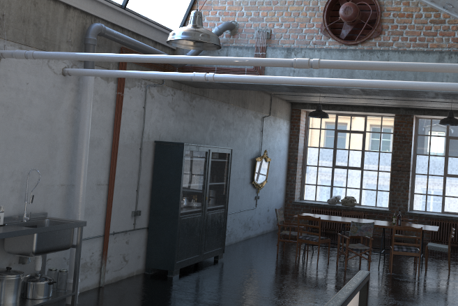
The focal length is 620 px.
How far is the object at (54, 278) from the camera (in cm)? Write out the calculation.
Edges: (55, 268), (54, 290)
Physical size ≈ 27.4 cm
Size in pixels = √((55 − 54)² + (290 − 268)²) = 22 px
Depth = focal length × physical size ÷ size in pixels = 620 × 27.4 ÷ 22 = 772.2 cm
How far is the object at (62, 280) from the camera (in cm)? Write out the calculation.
Edges: (63, 269), (61, 291)
Physical size ≈ 28.7 cm
Size in pixels = √((63 − 61)² + (291 − 269)²) = 22 px
Depth = focal length × physical size ÷ size in pixels = 620 × 28.7 ÷ 22 = 808.8 cm
